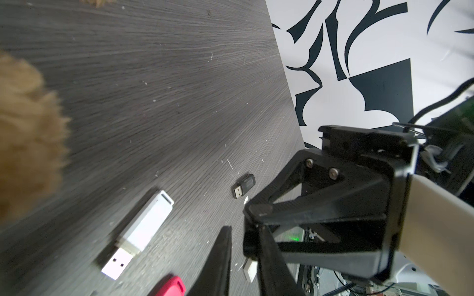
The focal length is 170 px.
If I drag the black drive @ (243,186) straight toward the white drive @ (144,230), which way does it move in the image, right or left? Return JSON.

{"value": "left"}

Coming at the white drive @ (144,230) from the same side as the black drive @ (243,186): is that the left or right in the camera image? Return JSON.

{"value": "right"}

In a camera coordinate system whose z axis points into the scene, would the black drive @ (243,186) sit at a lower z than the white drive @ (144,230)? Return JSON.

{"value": "no"}

